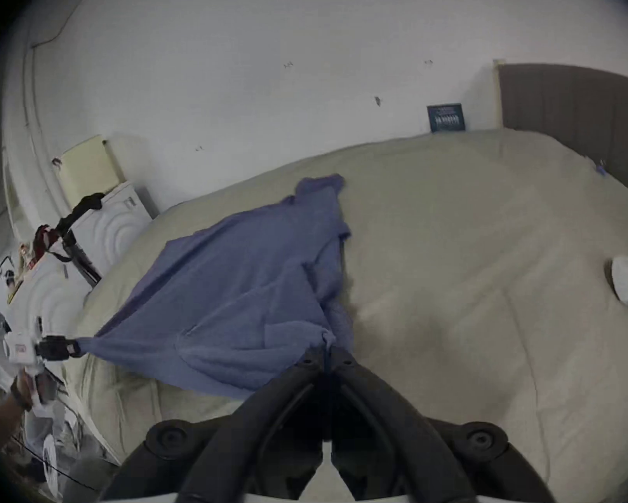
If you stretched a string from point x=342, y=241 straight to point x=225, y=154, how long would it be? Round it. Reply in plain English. Measured point to point, point x=342, y=241 and point x=225, y=154 are 103 centimetres apart.
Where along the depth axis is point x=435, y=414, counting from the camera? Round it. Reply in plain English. Relative to the camera, point x=435, y=414 sits at a depth of 13 centimetres.
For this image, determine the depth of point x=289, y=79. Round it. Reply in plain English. Measured from the camera, point x=289, y=79 is 80 centimetres away.
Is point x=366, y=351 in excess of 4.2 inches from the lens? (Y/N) Y.
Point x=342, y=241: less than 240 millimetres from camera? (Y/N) N.
